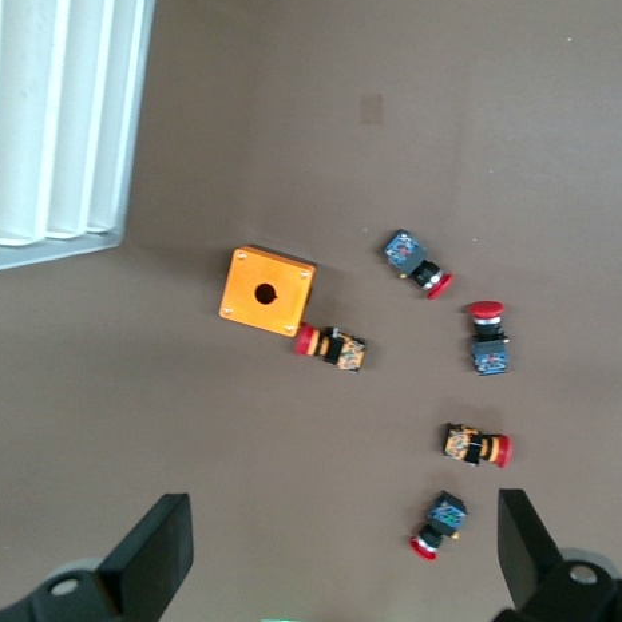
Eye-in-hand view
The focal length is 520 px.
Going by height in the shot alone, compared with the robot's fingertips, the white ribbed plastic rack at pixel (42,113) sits higher.
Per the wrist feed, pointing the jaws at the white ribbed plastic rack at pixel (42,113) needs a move up.
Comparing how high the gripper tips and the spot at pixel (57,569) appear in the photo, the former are higher.
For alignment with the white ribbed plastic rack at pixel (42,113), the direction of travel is left.
